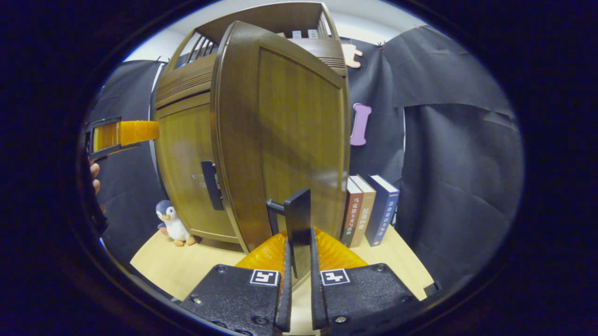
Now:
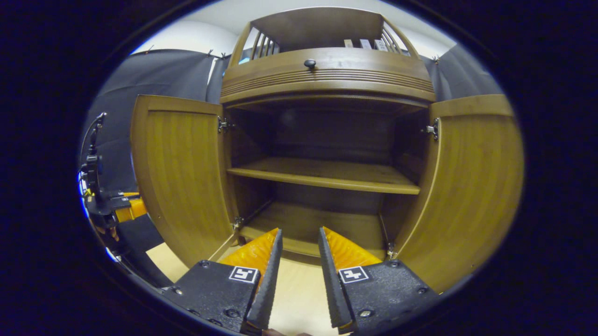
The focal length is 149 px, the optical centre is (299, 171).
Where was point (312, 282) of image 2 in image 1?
hidden
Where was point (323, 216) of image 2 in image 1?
hidden
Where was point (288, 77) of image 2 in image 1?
[206, 77]
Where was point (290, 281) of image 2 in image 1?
hidden
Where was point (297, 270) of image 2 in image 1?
hidden
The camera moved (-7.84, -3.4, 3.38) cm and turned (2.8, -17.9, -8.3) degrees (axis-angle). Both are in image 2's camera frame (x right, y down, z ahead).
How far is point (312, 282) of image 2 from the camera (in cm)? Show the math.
Same point in image 1: hidden, so can't triangulate
Depth by eye ~ 36.0 cm
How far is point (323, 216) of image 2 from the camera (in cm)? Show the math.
Same point in image 1: hidden, so can't triangulate
Depth by eye ~ 63.9 cm
